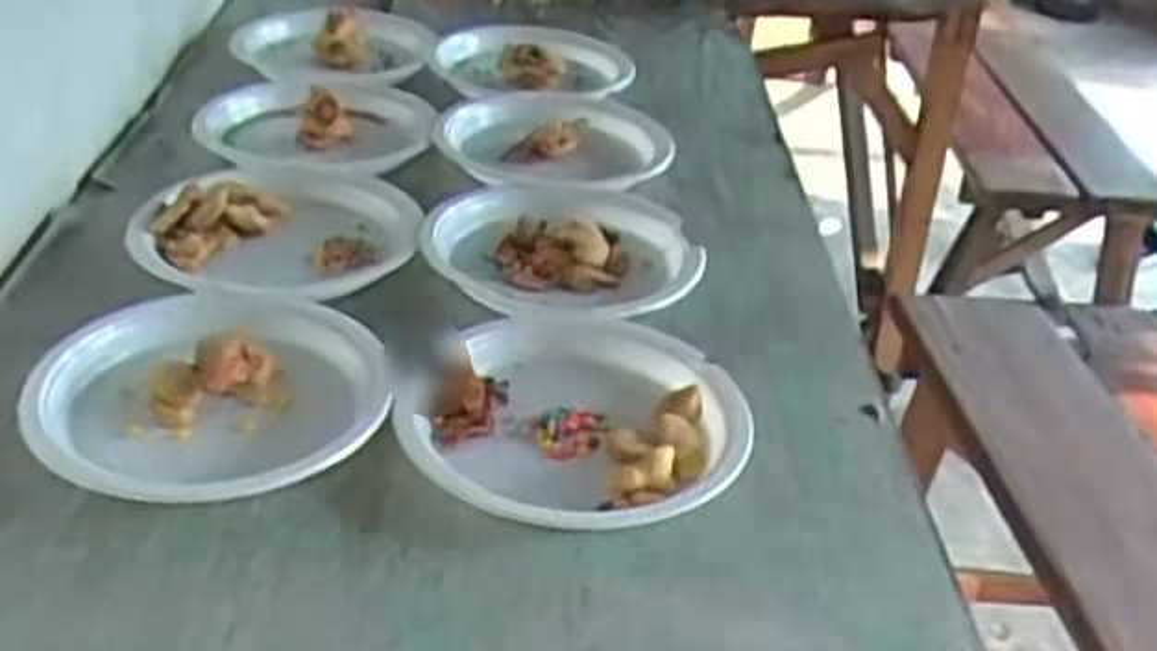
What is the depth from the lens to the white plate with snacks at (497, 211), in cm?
90.8
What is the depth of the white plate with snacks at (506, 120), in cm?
107.6
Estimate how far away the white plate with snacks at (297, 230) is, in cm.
88.9
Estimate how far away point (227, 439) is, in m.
0.701
